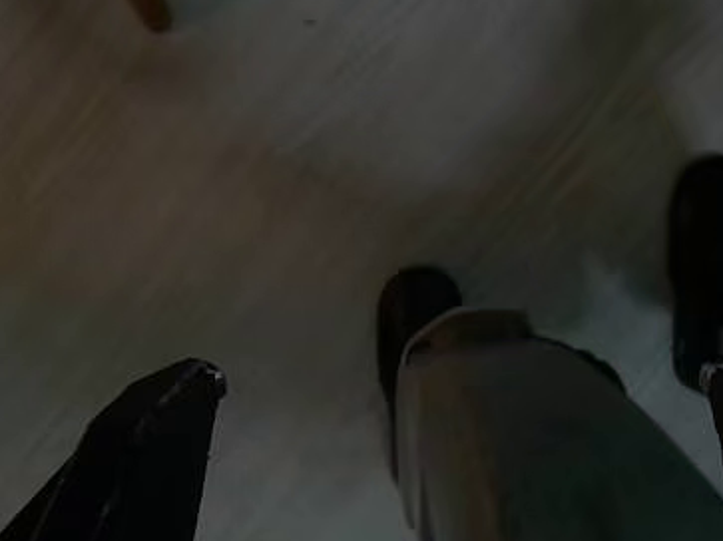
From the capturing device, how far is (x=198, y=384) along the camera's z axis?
0.346ft

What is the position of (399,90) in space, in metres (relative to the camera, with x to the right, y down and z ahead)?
(0.028, -0.132, 0.601)

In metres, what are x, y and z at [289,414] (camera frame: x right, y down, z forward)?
(-0.054, 0.111, 0.627)

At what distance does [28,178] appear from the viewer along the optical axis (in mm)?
600

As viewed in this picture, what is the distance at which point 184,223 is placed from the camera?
0.606m

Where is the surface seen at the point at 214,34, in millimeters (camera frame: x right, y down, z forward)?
(-104, -167, 592)

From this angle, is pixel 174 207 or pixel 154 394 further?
pixel 174 207

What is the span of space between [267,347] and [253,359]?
0.014m

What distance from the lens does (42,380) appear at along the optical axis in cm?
61.7

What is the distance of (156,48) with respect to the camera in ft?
1.943

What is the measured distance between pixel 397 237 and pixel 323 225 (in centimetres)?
5.6

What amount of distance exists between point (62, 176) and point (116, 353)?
0.441 feet

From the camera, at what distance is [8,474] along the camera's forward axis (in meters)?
0.625

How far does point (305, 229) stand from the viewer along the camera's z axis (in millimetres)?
610

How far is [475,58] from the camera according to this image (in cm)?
60.0

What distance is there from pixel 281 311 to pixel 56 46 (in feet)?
0.803

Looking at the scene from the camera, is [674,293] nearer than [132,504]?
No

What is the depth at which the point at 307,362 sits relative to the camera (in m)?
0.623

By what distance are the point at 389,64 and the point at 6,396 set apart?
1.232ft

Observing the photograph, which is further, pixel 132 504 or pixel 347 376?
pixel 347 376

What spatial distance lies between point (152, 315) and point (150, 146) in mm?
124
